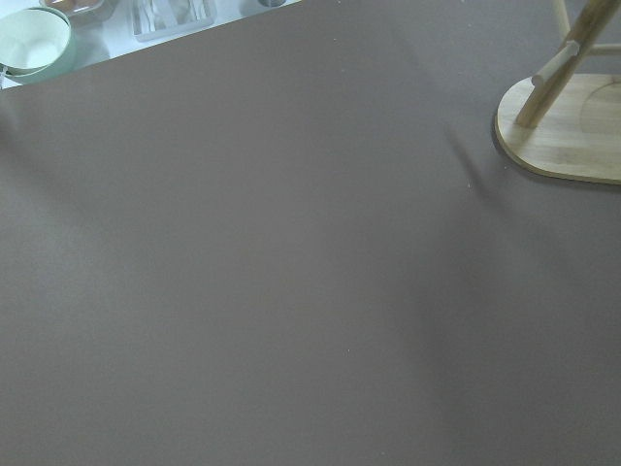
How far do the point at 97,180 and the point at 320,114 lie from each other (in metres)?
0.278

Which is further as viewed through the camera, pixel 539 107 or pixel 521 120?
pixel 521 120

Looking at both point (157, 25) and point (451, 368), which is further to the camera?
point (157, 25)

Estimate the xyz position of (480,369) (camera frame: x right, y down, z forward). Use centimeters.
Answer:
(16.4, 12.9, 43.6)

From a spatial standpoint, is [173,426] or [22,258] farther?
[22,258]

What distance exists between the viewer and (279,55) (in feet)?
1.891

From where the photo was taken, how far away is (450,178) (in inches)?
19.86

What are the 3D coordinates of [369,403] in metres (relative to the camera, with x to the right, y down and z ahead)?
(0.056, 0.161, 0.434)

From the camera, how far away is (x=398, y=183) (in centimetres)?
50.7

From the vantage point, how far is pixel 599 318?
1.457ft

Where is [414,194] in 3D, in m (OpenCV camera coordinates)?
(0.115, -0.046, 0.501)

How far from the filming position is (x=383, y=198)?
1.649ft

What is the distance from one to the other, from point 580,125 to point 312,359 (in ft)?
1.291

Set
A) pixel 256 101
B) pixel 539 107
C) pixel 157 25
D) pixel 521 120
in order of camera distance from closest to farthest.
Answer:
pixel 539 107
pixel 521 120
pixel 256 101
pixel 157 25

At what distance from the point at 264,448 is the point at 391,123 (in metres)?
0.376

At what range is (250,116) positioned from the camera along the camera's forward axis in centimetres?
55.0

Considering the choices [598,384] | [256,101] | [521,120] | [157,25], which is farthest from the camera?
[157,25]

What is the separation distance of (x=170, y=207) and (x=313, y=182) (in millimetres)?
167

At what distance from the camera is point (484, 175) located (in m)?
0.503

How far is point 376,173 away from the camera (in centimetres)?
51.3

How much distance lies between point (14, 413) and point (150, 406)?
5.63 inches

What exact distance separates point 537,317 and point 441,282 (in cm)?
9.8

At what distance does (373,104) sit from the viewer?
0.543 meters
